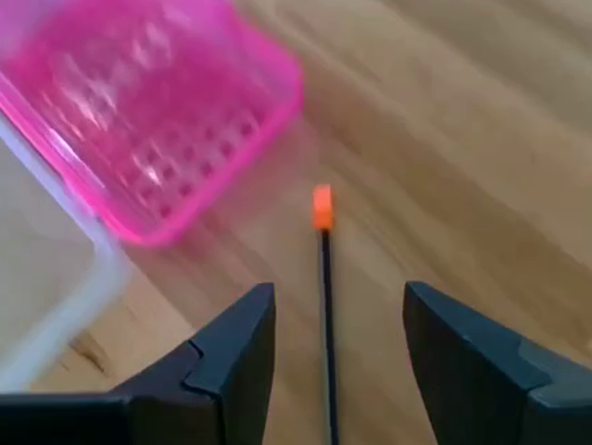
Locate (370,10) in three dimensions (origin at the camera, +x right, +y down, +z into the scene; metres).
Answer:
(0.047, -0.133, 0.280)

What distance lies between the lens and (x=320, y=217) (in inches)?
9.68

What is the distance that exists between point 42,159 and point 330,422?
0.768 ft

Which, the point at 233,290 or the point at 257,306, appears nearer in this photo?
the point at 257,306

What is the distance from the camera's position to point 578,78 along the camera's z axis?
250 mm

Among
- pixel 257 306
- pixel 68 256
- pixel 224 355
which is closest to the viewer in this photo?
pixel 224 355

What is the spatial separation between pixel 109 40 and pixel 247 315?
278 millimetres

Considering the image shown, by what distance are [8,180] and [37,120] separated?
0.137 feet

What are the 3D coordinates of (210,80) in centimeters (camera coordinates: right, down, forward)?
(-5.3, -8.8, 28.0)

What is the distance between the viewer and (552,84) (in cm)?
25.1

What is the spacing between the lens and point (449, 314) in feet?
0.278

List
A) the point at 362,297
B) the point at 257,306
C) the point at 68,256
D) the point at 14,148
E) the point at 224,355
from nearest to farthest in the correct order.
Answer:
the point at 224,355 < the point at 257,306 < the point at 362,297 < the point at 68,256 < the point at 14,148

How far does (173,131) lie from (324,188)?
0.101m

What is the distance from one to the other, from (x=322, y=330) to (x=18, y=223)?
0.643 ft

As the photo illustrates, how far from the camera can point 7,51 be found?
309 millimetres

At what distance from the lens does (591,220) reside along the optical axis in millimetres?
228

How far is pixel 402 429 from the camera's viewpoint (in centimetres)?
21.5

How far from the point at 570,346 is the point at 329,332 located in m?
0.118

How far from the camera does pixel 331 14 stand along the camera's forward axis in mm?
284

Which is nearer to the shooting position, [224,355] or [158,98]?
[224,355]

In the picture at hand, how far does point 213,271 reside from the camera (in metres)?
0.249

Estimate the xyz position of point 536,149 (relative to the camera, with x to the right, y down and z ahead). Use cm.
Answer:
(13.1, -4.0, 24.2)

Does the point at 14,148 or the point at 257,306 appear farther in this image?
the point at 14,148
